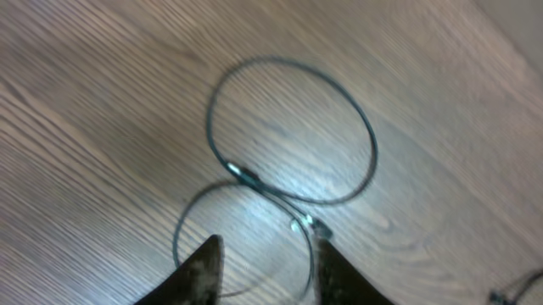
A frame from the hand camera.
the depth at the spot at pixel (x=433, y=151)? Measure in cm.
30.5

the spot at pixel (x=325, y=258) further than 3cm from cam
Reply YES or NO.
YES

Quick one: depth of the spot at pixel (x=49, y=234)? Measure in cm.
24.3

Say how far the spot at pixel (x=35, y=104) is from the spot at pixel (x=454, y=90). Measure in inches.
16.5

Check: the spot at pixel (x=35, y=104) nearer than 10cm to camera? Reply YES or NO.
NO

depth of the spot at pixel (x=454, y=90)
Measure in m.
0.308

